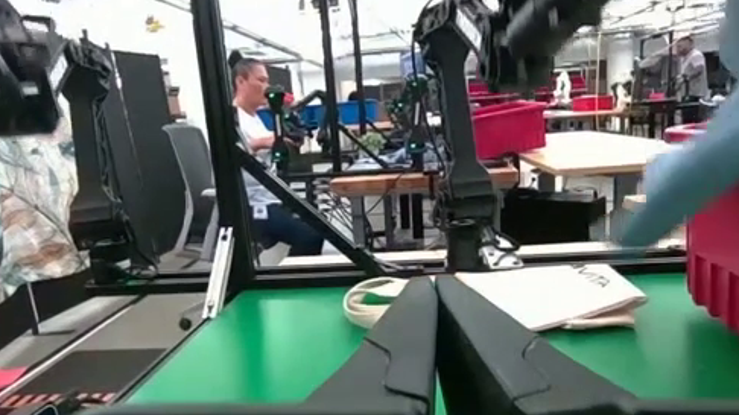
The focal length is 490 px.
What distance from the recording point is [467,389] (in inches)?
2.94

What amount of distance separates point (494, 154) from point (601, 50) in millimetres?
3121

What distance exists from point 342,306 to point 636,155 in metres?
2.06

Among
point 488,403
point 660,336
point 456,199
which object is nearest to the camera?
point 488,403

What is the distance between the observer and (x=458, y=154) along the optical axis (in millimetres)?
728

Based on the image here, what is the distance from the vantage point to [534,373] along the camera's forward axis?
0.06m

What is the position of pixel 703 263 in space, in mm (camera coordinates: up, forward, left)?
(-64, 547, -380)

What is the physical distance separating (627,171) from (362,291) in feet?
6.01

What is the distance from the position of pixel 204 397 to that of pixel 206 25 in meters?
0.54

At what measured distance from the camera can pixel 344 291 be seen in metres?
0.78

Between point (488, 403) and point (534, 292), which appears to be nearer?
point (488, 403)

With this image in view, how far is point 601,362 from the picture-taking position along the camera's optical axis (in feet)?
1.62

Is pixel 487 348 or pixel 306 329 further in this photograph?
pixel 306 329

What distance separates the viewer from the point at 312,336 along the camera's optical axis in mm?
620

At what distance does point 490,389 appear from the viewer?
6.4 centimetres

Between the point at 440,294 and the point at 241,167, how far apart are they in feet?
2.41

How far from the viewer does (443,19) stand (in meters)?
0.68

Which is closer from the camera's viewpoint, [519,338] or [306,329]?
[519,338]

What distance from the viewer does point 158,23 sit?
14.299 ft

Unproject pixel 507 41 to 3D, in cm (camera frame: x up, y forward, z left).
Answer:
(15.4, 46.1, -12.9)

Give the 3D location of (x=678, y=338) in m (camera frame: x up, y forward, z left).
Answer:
(-0.145, 0.531, -0.344)

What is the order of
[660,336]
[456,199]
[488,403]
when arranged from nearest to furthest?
1. [488,403]
2. [660,336]
3. [456,199]

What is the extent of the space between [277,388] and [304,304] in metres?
0.23
